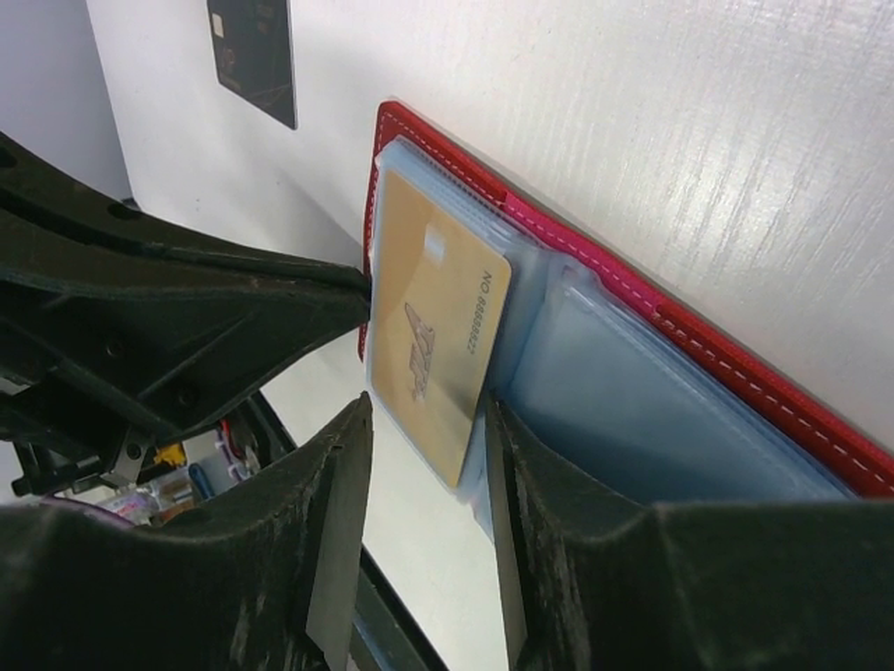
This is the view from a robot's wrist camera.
Assuming the dark VIP card at pixel (249, 28) and the wallet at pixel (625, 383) were identical in real size, which would cover more pixels, the wallet or the dark VIP card at pixel (249, 28)? -> The wallet.
If a spotlight crossed the photo starting at the right edge, would it light the dark VIP card at pixel (249, 28) after or before lighting the centre? -> After.
If a robot asked for the item further right, in the camera's view, chose wrongly, which did it take, the wallet or the gold-orange credit card at pixel (439, 278)? -> The gold-orange credit card.
If x increases rightward in the image, is the image x of the wallet minus the image x of the gold-orange credit card at pixel (439, 278) negative or positive? -> Positive.
When a scanner sweeps this picture from top to bottom, does it reach the gold-orange credit card at pixel (439, 278) later than the wallet? -> No.
